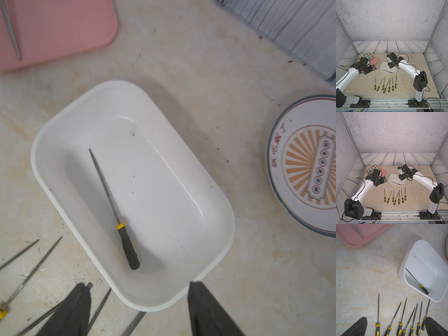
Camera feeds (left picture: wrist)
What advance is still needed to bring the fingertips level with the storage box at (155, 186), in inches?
7.0 in
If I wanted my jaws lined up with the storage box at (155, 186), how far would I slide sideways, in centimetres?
1.9 cm to the right
